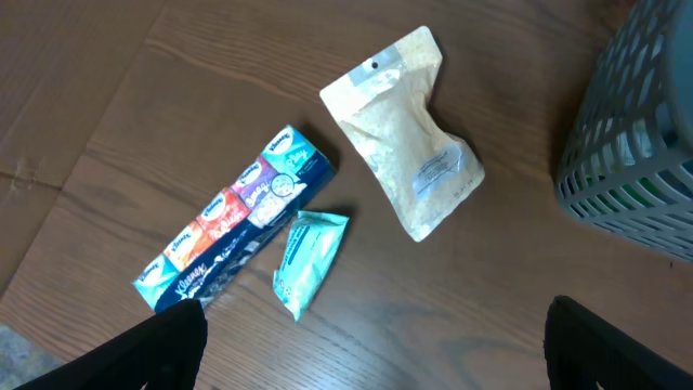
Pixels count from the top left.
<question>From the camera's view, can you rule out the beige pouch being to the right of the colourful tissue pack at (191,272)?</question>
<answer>no</answer>
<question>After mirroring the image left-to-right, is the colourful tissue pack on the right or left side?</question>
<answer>right</answer>
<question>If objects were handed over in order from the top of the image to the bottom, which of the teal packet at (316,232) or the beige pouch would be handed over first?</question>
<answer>the beige pouch</answer>
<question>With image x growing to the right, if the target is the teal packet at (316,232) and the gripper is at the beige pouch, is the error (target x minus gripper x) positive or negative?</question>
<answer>negative</answer>
